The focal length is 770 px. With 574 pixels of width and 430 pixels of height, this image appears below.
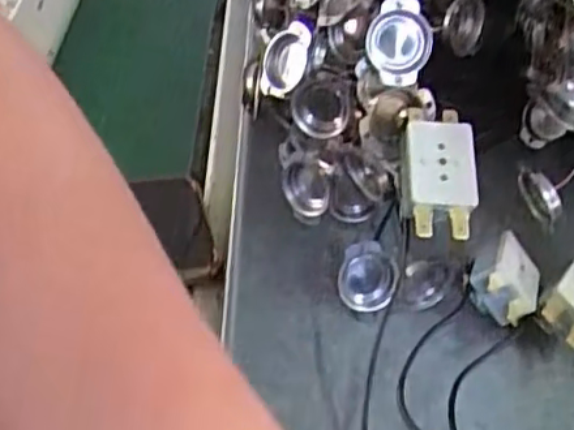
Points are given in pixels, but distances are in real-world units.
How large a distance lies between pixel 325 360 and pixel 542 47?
206 mm

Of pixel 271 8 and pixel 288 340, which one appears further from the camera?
pixel 271 8

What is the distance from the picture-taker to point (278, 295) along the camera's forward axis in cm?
35.3

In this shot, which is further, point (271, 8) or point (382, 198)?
point (271, 8)

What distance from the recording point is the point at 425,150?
322 mm

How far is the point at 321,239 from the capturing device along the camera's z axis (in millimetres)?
382

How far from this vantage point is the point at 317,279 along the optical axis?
359 mm

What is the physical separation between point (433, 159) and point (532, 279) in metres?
0.087

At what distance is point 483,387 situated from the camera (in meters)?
0.336

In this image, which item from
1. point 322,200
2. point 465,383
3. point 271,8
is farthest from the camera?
point 271,8

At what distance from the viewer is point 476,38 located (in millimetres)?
390

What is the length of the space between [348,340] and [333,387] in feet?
0.084

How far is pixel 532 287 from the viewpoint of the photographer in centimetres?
35.6

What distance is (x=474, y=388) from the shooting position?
332 mm

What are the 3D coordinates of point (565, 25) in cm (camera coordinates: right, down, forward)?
(13.6, -9.3, 37.2)

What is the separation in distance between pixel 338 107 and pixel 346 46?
2.75 inches

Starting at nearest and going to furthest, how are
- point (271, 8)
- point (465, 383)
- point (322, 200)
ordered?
point (465, 383) < point (322, 200) < point (271, 8)

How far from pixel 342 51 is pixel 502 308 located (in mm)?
167

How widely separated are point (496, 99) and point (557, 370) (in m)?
0.176

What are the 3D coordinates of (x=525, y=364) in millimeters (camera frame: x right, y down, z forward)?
(110, 69, 351)

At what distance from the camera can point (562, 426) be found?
32.6 cm

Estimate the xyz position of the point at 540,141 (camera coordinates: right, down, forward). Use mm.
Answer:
(149, -43, 446)

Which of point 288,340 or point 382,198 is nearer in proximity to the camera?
point 288,340
